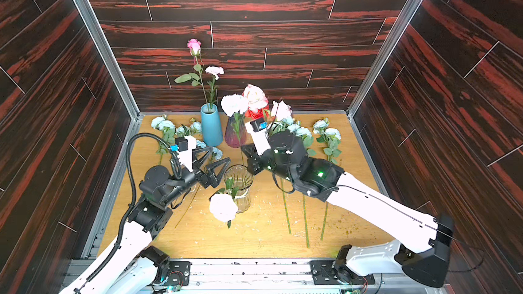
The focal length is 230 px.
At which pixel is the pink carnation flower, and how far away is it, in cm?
(216, 70), 89.2 cm
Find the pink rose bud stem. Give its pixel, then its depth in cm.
(194, 45), 86.0 cm
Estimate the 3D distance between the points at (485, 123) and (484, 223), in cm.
26.7
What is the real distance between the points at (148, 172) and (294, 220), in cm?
60.1
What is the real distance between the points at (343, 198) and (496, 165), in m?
0.459
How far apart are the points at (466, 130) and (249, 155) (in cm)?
62.8
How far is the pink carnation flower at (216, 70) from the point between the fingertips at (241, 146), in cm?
36.7
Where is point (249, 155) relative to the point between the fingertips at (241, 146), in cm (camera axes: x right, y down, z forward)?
1.4, 1.8, -10.6
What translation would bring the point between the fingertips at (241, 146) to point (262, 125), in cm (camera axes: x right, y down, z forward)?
4.6, -5.8, -12.3
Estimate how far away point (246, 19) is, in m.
0.852
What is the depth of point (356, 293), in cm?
69.7
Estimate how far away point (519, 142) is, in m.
0.520
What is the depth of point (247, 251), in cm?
80.0
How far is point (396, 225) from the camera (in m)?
0.423
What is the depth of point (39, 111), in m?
0.645
